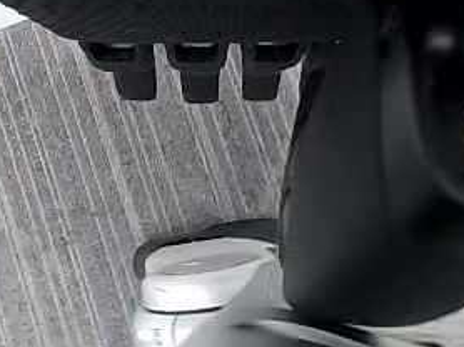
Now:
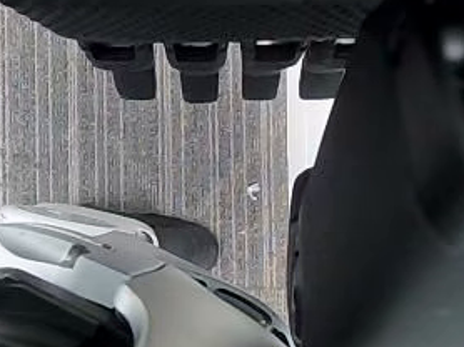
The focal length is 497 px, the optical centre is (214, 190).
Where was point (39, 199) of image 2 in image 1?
[106, 245]
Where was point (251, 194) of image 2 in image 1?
hidden
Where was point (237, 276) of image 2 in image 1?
hidden
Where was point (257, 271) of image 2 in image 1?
hidden
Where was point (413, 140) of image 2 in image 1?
on the gripper
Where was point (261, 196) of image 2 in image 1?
hidden
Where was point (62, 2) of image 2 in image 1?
on the gripper
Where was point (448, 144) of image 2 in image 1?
on the gripper
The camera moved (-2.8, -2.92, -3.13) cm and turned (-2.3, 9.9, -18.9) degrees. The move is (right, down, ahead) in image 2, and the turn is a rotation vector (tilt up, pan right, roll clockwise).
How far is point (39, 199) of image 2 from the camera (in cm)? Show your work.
Same point in image 1: (106, 245)
Lens distortion: small
Corrected for the turn = (106, 245) rotated by (2.3, -9.9, 18.9) degrees = (4, 173)
Disparity in x = 4 - 39 = -35 px
Pixels from centre = 4 - 214 = -210 px
Depth = (focal length * move right - pixels from centre * move ahead) / disparity = (497 * (-2.8) - (-210) * (-3.13)) / (-35) = (-1391.6 - 657.3) / (-35) = -2048.9 / (-35) = 58.5 cm
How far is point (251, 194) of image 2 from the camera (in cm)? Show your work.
Same point in image 1: hidden, so can't triangulate
Depth ≈ 61.9 cm
